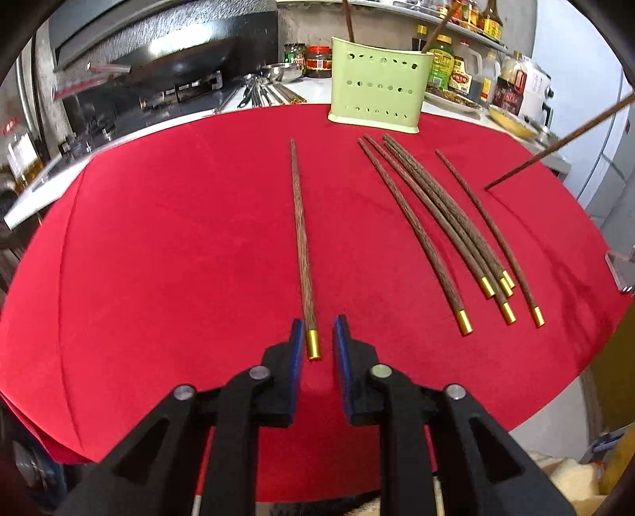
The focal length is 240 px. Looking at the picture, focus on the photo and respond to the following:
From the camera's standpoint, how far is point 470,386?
11.0 centimetres

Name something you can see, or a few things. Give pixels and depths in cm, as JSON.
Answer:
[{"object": "lone wooden chopstick", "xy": [302, 238], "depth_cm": 17.1}, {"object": "red cloth", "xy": [179, 258], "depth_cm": 16.3}, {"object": "green perforated holder", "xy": [377, 89], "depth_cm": 26.7}]

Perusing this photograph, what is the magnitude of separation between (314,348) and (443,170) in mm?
250

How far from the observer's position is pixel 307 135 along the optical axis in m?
0.284

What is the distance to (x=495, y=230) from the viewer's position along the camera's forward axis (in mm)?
183

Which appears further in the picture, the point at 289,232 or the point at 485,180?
the point at 485,180

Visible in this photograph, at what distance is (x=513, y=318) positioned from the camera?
12.9 centimetres

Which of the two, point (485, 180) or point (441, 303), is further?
point (485, 180)

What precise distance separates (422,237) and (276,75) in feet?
2.106

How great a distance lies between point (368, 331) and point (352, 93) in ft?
1.042

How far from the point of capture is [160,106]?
0.441m

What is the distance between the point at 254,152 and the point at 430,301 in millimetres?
240

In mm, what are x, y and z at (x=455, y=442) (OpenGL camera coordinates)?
(37, -46, -44)

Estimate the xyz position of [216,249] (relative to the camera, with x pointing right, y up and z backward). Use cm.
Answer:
(-7.3, 1.3, -16.8)

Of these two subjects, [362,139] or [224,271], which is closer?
[224,271]

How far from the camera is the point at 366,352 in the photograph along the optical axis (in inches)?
3.55

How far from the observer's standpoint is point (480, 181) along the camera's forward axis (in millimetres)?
241

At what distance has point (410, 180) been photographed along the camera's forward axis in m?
0.217
